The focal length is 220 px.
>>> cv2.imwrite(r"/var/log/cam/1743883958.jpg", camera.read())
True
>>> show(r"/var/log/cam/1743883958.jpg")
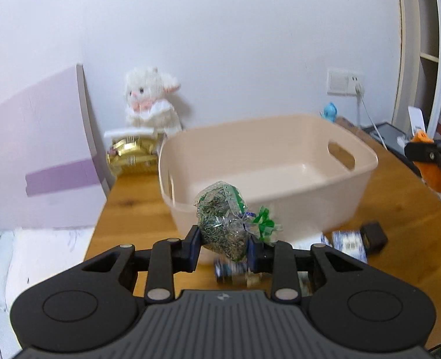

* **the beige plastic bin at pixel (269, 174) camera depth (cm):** 42
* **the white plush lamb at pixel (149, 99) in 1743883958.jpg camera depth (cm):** 49
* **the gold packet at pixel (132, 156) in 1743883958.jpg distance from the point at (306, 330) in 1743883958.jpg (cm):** 47
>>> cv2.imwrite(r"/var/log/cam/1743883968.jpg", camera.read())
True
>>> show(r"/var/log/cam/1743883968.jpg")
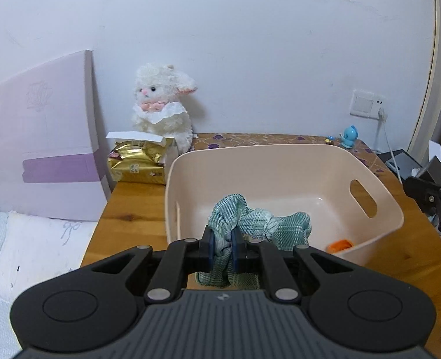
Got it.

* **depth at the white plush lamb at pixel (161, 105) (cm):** 45
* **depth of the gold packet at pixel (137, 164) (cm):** 42
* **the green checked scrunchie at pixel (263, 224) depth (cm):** 13
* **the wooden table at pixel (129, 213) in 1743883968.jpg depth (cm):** 37
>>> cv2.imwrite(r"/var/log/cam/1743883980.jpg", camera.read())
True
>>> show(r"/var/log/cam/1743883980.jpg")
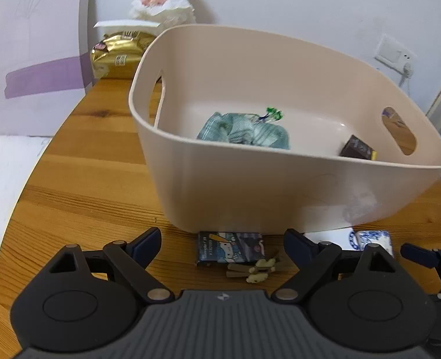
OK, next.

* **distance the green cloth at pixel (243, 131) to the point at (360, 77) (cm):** 21
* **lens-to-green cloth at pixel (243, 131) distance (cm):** 18
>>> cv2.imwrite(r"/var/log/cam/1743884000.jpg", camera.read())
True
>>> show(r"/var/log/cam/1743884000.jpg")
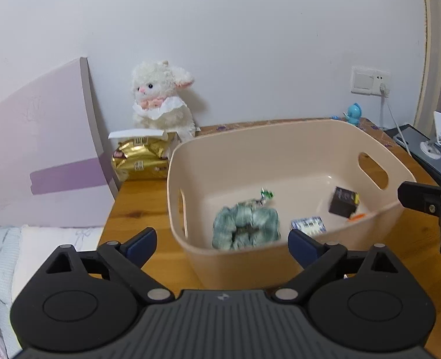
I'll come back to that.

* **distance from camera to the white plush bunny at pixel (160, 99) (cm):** 45
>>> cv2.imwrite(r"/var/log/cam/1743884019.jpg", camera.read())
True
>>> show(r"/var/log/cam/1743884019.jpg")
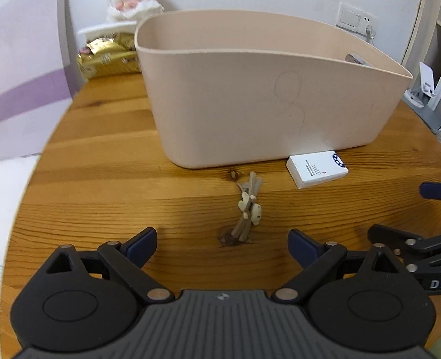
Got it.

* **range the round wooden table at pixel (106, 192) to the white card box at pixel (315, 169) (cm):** 20
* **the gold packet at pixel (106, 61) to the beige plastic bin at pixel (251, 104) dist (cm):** 32
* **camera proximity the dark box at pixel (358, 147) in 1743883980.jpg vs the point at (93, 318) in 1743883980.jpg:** point at (93, 318) in 1743883980.jpg
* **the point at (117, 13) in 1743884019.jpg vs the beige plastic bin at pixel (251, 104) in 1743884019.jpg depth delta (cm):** 18
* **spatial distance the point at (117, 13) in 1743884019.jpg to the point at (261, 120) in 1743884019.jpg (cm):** 42
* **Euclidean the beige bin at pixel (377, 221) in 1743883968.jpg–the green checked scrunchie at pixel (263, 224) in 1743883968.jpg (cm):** 24
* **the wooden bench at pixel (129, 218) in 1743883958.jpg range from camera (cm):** 36
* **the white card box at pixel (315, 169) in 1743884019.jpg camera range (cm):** 19
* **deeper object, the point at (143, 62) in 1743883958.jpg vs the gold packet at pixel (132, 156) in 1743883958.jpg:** point at (143, 62) in 1743883958.jpg
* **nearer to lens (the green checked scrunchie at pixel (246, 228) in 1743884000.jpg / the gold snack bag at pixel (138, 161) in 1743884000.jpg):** green checked scrunchie
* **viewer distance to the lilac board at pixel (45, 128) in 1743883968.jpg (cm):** 48
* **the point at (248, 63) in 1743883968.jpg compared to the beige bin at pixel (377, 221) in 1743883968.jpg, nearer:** beige bin at pixel (377, 221) in 1743883968.jpg
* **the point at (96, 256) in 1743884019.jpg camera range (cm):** 9
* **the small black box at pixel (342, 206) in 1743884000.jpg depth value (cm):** 29
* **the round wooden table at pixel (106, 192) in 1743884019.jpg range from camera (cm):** 18
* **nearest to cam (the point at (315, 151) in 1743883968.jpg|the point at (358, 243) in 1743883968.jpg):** point at (358, 243) in 1743883968.jpg
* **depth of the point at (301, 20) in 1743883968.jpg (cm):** 43
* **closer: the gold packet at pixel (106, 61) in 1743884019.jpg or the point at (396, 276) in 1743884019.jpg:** point at (396, 276) in 1743884019.jpg
